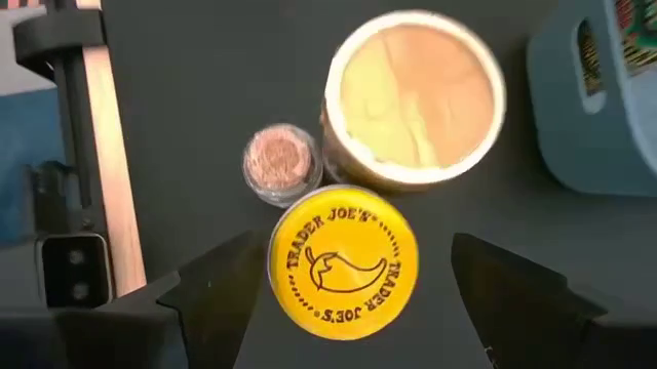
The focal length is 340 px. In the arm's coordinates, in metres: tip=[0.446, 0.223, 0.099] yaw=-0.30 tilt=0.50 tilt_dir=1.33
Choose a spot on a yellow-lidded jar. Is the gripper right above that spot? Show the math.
Yellow-lidded jar: pixel (344, 259)
Going straight down, the gripper lands at: (362, 242)
Error right in the image ≈ -0.006 m
Error up in the image ≈ -0.006 m
Image right, in the arm's axes = (cos(yaw), sin(yaw)) = (cos(-0.30), sin(-0.30)) = (0.955, -0.296)
Image up, in the arm's axes = (-sin(yaw), cos(yaw)) = (0.296, 0.955)
Move = error right · image right + error up · image up = -0.006 · (0.955, -0.296) + (-0.006) · (0.296, 0.955) = (-0.008, -0.004) m
Target = tip + move = (0.446, 0.223) + (-0.008, -0.004) = (0.438, 0.219) m
Length of the move = √((-0.008)² + (-0.004)²) = 0.009 m
Lined up (within 0.02 m)? 0.009 < 0.02, so yes
